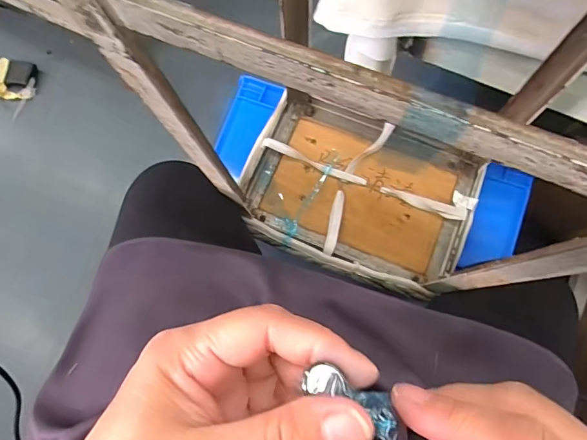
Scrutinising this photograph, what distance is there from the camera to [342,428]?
0.437ft

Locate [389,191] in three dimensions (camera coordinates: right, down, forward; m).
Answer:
(0.152, -0.045, 0.674)

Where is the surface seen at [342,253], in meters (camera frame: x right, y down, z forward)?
(0.072, 0.050, 0.628)

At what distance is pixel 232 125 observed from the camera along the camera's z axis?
2.416ft

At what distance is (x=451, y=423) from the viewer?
0.138 metres

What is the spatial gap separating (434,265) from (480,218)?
14.7cm

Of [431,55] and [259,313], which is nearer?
[259,313]

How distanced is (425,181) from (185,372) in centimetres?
59.2

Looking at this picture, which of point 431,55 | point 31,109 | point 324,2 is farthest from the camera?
point 31,109

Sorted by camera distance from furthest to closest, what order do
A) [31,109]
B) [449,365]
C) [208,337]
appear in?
[31,109]
[449,365]
[208,337]

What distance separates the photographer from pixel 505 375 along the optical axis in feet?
1.344

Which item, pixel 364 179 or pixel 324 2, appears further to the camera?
pixel 364 179

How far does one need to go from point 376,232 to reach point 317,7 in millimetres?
325

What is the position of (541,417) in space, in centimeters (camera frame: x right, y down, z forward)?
(8.0, 6.4, 13.8)

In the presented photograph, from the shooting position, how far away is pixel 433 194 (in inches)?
26.19

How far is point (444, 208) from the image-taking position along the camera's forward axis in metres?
0.648

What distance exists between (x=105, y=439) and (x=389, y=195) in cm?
58.1

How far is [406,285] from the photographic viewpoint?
1.995 feet

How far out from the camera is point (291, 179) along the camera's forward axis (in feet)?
2.246

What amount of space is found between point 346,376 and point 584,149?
0.145m

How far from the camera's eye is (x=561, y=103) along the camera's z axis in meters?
0.529

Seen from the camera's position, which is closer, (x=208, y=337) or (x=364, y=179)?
(x=208, y=337)
